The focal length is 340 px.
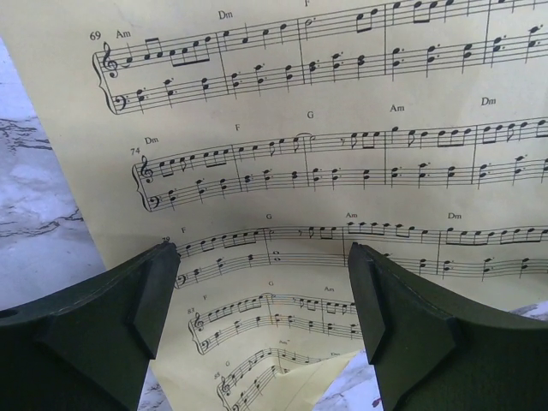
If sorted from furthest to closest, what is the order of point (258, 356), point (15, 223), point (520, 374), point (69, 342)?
1. point (258, 356)
2. point (15, 223)
3. point (69, 342)
4. point (520, 374)

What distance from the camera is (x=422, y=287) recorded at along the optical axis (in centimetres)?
9.4

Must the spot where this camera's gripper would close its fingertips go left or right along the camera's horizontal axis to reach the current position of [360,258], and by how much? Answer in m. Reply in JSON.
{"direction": "right", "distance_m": 0.040}

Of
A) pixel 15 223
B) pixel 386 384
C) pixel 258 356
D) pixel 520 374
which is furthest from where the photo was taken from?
pixel 258 356

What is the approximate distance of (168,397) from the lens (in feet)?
0.598

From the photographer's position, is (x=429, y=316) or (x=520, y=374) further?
(x=429, y=316)

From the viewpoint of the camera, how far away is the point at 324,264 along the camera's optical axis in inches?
6.54

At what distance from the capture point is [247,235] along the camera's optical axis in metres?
0.158

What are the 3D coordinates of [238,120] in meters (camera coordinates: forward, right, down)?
(0.139, -0.016, -0.037)

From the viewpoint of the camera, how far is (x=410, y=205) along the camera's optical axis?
0.497ft

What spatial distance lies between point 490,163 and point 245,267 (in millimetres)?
120

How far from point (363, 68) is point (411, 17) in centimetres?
2.4

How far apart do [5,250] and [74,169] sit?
43mm

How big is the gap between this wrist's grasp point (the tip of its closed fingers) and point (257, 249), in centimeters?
1.3

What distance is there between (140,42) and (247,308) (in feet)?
0.431

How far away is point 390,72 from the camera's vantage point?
0.132 m

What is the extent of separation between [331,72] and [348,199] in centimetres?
5.4

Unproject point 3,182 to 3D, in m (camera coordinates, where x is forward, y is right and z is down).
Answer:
(0.122, -0.100, -0.010)

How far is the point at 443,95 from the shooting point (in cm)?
13.4

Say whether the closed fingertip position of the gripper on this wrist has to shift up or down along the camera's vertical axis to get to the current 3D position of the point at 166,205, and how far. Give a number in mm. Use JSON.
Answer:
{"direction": "up", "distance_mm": 21}

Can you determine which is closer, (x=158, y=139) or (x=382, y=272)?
(x=382, y=272)

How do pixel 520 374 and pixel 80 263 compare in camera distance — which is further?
pixel 80 263

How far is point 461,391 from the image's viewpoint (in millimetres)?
65

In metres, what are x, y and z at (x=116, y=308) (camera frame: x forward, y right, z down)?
(0.094, -0.045, 0.028)

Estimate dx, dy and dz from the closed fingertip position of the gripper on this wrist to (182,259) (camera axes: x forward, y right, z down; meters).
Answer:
(0.007, -0.037, 0.004)

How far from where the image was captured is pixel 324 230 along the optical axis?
15.7cm
